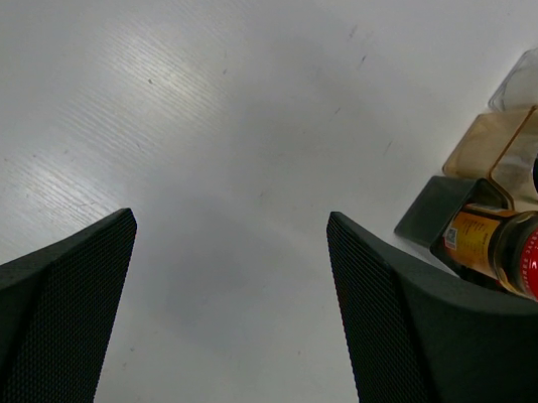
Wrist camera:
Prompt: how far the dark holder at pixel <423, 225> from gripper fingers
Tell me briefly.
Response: That's about 27.1 cm.

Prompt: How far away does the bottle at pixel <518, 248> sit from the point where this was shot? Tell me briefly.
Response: Estimated at 27.7 cm.

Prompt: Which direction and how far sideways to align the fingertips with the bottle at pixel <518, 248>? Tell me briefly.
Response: 20.0 cm right, roughly.

